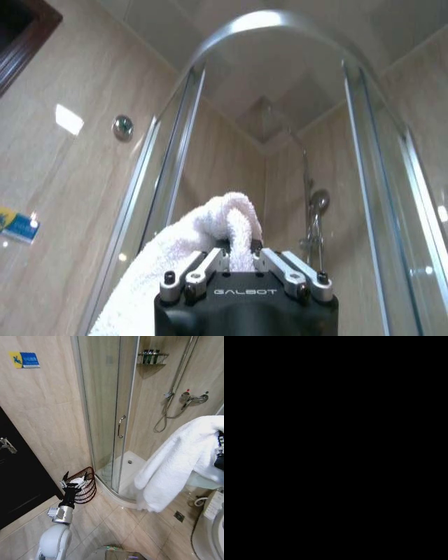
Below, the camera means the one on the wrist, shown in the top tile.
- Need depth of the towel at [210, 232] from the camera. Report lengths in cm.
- 21.4 cm.
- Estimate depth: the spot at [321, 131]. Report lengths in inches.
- 53.2 in.
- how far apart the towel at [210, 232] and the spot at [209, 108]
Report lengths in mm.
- 1304 mm.
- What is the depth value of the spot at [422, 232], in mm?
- 756 mm.
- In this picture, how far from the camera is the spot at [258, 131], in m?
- 1.218 m.
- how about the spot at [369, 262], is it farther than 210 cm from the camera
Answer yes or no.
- No.
